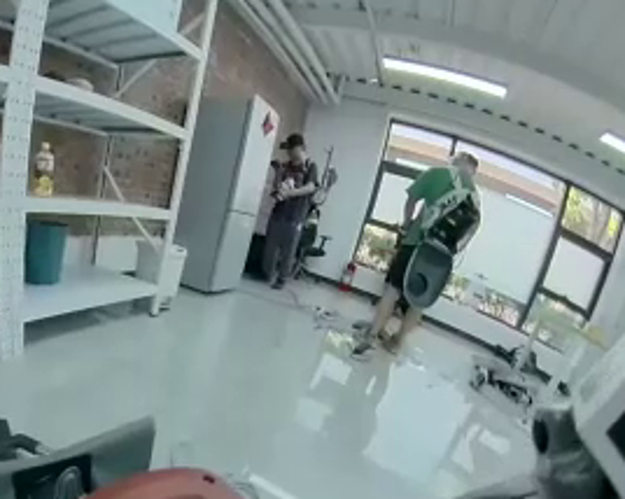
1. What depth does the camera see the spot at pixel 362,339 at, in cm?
272.4 centimeters
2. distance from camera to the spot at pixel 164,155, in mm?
2478 millimeters
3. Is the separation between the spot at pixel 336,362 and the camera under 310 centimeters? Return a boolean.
true
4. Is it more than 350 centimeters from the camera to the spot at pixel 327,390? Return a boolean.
false
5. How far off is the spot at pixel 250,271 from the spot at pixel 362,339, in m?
1.719 meters
